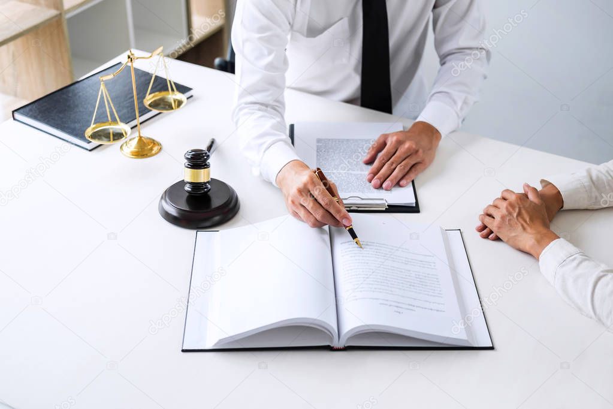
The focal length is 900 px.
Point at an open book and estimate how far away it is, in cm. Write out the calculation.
Position in the image: (331, 288)
Opposite edges: (192, 288), (476, 290)
Size in the image = √((476 - 192)² + (290 - 288)²) = 284 px
Real size ≈ 40.1 cm
Distance = focal length × real size / size in the image = 900 × 40.1 / 284 = 127.1 cm
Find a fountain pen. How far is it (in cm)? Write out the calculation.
Position in the image: (336, 198)
Opposite edges: (317, 168), (361, 247)
Size in the image = √((361 - 317)² + (247 - 168)²) = 90 px
Real size ≈ 14.4 cm
Distance = focal length × real size / size in the image = 900 × 14.4 / 90 = 144.0 cm
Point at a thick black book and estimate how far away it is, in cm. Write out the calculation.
Position in the image: (81, 104)
Opposite edges: (15, 120), (190, 88)
Size in the image = √((190 - 15)² + (120 - 88)²) = 178 px
Real size ≈ 32.4 cm
Distance = focal length × real size / size in the image = 900 × 32.4 / 178 = 163.8 cm
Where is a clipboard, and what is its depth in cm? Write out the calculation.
Position in the image: (373, 209)
Opposite edges: (289, 135), (419, 211)
Size in the image = √((419 - 289)² + (211 - 135)²) = 151 px
Real size ≈ 24.3 cm
Distance = focal length × real size / size in the image = 900 × 24.3 / 151 = 144.8 cm
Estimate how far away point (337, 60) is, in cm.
178.2
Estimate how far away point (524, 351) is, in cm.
124.3
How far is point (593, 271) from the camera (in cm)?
130.8
